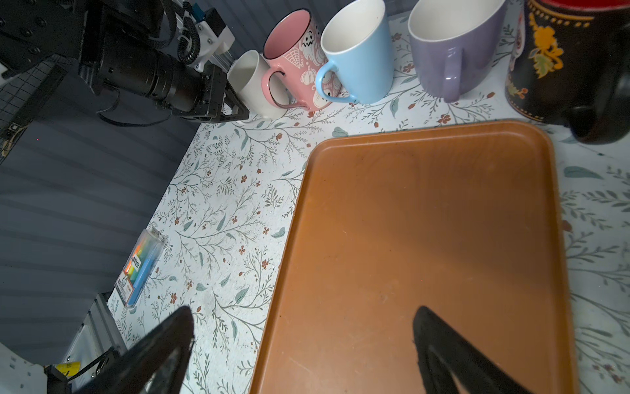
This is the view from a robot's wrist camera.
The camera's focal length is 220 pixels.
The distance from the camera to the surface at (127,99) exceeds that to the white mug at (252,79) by 20.3 centimetres.
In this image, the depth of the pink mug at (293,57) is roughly 31.0 centimetres.
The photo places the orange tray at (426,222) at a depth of 24.1 centimetres.
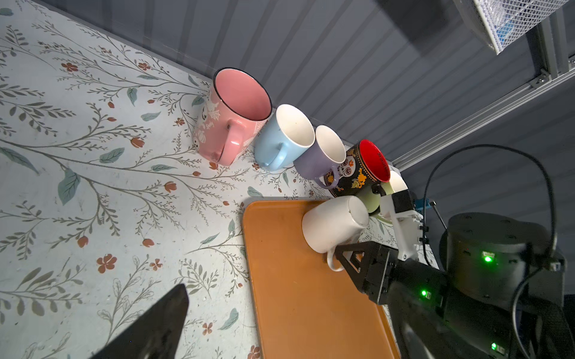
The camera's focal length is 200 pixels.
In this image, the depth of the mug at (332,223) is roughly 32.9 centimetres.
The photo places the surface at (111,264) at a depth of 21.5 centimetres.
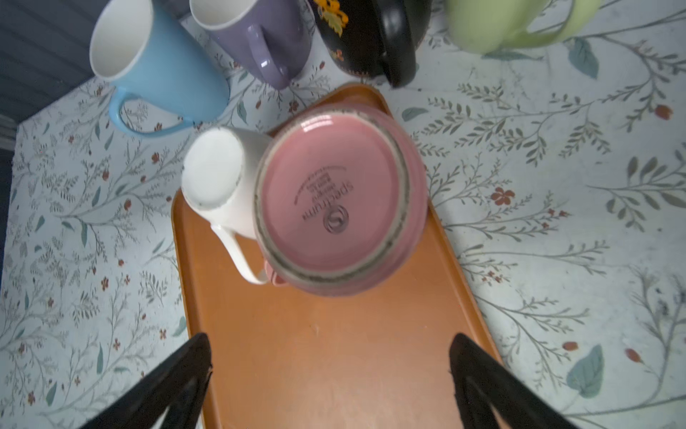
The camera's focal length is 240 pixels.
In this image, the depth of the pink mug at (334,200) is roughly 10.9 centimetres.
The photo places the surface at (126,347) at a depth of 30.2 centimetres.
